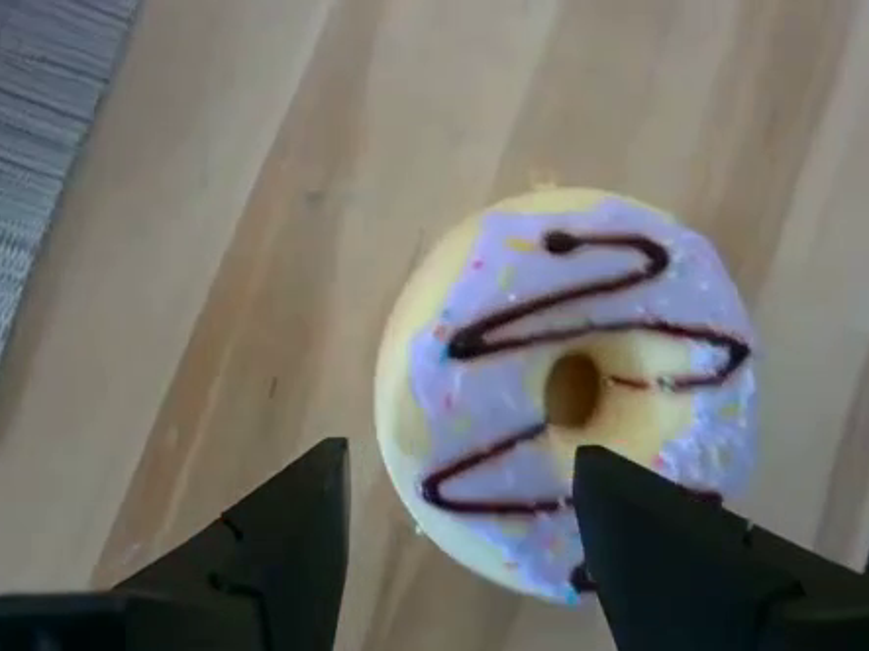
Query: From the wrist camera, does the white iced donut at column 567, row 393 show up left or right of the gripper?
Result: Right
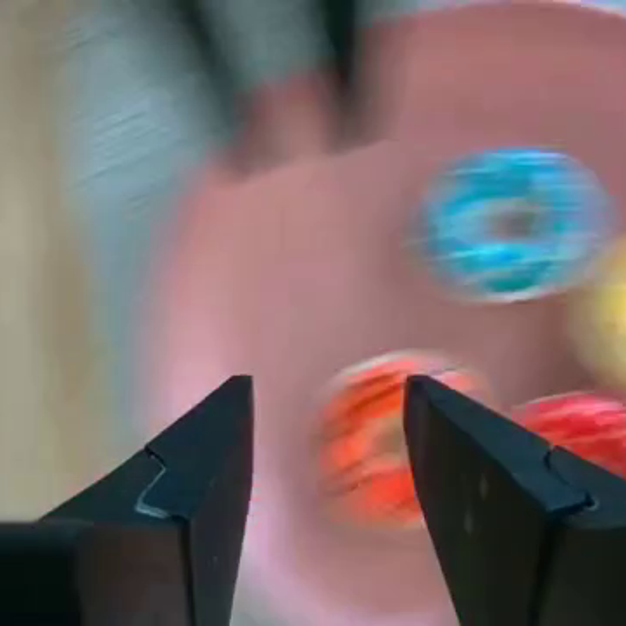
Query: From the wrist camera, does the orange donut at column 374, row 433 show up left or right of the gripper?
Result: Right
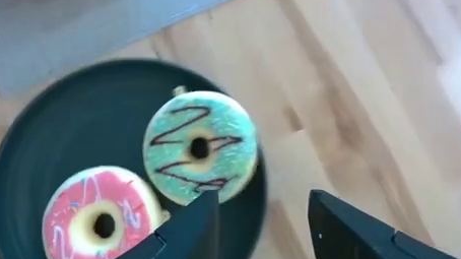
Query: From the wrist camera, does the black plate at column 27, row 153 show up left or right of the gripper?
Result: Left
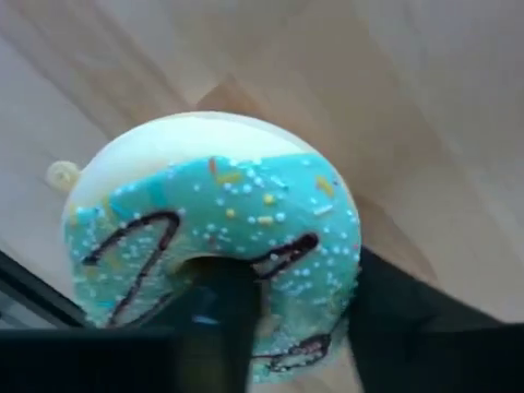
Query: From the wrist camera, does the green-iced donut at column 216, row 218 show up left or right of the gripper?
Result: Left
